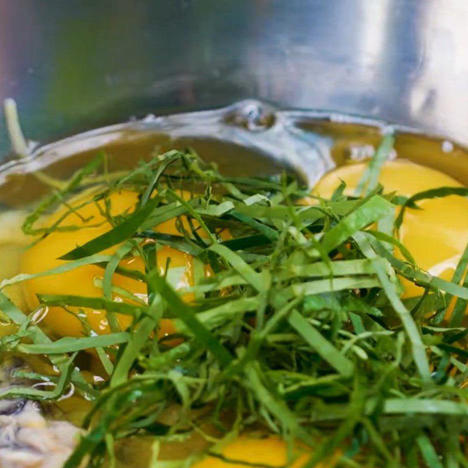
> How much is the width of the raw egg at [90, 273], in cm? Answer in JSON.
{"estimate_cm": 3.3}
